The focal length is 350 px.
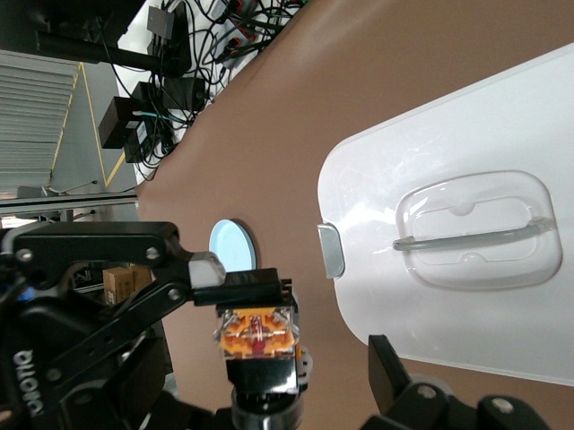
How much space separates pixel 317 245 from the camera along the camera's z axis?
25.19 inches

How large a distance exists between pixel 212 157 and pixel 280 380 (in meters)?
0.765

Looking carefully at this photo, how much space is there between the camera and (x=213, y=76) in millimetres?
841

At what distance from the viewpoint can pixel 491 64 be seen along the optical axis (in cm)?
40.2

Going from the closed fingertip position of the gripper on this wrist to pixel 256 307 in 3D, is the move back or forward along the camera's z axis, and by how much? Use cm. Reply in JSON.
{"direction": "forward", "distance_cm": 2.3}

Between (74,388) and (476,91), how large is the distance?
0.345m

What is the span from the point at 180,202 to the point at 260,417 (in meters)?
0.935

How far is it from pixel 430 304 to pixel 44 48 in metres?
1.004

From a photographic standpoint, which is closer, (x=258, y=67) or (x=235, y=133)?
(x=258, y=67)

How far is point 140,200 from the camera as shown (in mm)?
1307

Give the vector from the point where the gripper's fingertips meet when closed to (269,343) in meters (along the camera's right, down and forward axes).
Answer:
(0.001, 0.007, 0.018)

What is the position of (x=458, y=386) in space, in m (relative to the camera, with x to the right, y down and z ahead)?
(0.225, 0.226, 0.456)

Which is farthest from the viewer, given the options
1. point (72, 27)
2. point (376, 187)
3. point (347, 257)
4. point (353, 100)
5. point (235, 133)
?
point (72, 27)

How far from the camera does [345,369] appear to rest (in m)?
0.616

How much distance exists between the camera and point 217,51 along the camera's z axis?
2.625ft

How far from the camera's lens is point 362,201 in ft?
1.215

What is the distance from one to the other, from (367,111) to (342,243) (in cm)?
24.3

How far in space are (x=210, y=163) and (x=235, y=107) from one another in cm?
17.5

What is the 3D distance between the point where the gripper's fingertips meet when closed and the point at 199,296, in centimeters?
5.2

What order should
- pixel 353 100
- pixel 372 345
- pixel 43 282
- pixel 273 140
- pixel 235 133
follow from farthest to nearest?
pixel 235 133 → pixel 273 140 → pixel 353 100 → pixel 43 282 → pixel 372 345

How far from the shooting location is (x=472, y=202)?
0.951ft

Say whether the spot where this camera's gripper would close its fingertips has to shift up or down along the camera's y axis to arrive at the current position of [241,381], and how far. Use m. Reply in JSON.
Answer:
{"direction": "down", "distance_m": 0.029}

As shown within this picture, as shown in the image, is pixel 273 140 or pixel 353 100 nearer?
pixel 353 100

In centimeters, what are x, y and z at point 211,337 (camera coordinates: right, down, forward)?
(-22.2, 34.5, 98.8)

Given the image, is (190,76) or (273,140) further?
(190,76)

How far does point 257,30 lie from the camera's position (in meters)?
0.697

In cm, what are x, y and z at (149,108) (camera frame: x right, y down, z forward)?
(-42.5, -32.8, 105.1)
